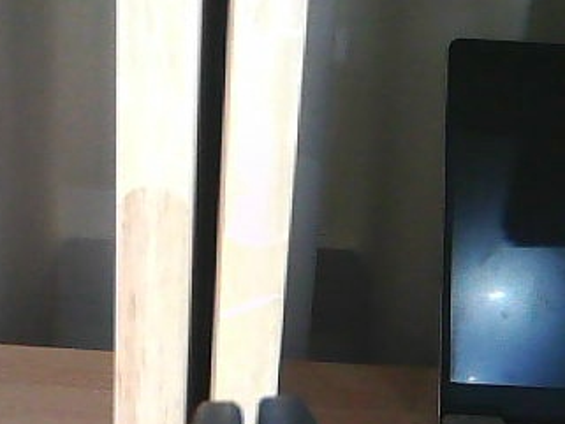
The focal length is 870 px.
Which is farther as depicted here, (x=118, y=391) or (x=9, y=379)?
(x=9, y=379)

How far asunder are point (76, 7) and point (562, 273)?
341 mm

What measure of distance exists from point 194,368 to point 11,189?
1.356ft

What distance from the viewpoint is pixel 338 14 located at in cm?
54.9

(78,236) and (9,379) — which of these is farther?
(78,236)

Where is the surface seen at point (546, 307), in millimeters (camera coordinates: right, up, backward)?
(145, -53, -484)

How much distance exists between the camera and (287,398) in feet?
0.39

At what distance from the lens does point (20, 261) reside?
60.7 cm

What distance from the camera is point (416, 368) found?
1.812ft

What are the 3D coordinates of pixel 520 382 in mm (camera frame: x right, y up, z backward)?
(130, -94, -479)

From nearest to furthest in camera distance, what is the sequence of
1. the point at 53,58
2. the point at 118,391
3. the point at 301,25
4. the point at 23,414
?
the point at 301,25 < the point at 118,391 < the point at 23,414 < the point at 53,58

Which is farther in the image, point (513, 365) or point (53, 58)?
point (53, 58)

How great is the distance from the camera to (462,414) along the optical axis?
1.562ft

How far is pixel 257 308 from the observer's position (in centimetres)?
20.6

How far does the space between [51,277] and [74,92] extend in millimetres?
135

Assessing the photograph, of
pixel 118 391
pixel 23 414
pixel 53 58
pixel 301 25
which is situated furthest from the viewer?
pixel 53 58

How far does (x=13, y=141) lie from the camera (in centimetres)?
58.3

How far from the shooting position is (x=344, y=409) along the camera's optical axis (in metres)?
0.50

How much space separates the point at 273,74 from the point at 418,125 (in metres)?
0.39

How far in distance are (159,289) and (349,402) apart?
328mm

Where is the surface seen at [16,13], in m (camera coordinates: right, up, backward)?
(-0.172, 0.129, -0.560)

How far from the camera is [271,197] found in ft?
0.66

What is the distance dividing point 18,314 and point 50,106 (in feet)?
0.50
